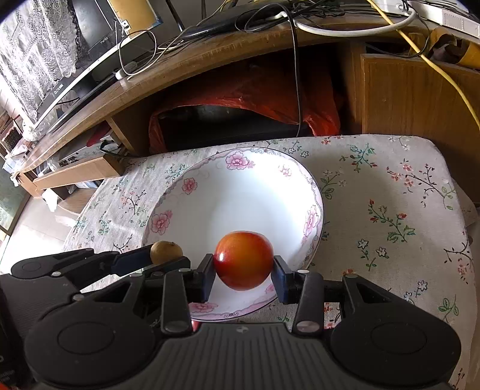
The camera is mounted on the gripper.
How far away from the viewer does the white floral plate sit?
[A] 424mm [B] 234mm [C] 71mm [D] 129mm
B
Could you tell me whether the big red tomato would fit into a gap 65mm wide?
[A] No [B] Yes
B
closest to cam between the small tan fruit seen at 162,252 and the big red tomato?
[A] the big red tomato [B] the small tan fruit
A
